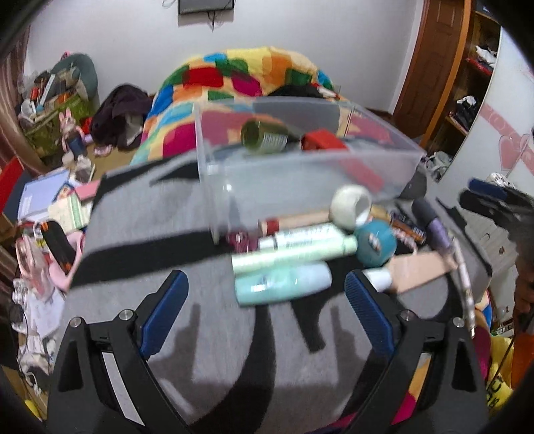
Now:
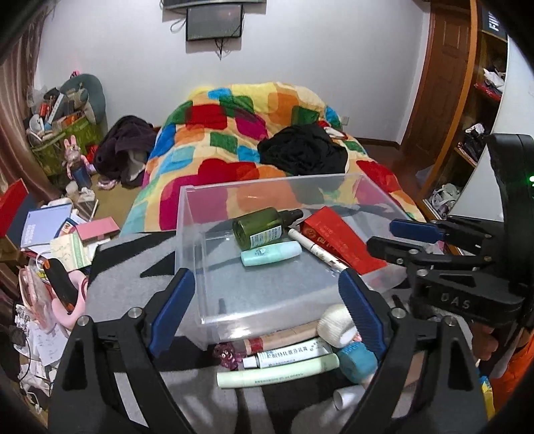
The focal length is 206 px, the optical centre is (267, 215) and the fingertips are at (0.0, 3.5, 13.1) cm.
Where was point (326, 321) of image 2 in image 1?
[338, 198]
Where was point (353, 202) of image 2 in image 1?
[349, 132]
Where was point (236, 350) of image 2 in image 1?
[251, 236]
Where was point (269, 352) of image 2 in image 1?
[286, 231]
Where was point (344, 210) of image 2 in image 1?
[341, 139]
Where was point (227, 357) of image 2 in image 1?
[242, 241]
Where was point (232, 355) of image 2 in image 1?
[246, 240]
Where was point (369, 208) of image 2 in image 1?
[364, 138]
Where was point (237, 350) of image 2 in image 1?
[251, 236]
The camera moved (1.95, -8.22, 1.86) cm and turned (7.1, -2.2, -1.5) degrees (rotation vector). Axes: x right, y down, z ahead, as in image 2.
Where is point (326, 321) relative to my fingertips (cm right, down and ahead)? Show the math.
Same point in image 1: (338, 198)
Lens distortion: too large to triangulate
Depth: about 15.3 cm
Right of the camera: about 5.0 cm
Down from the camera: about 9.0 cm
From the fingertips = (right, down, depth) - fingertips = (5.0, 9.0, 15.3) - (0.0, 3.5, 13.1) = (5.0, 5.5, 2.2) cm
If I closed now, would that point be between the fingertips? no
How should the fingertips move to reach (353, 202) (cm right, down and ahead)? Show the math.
Same point in image 1: (349, 132)
Lens distortion: too large to triangulate
Depth: about 31.0 cm
Right of the camera: about 13.9 cm
Down from the camera: about -2.1 cm
From the fingertips = (right, down, depth) - fingertips = (13.9, -2.1, 31.0) - (0.0, 3.5, 13.1) = (13.9, -5.6, 17.9) cm
If I closed now, would that point be between the fingertips? no
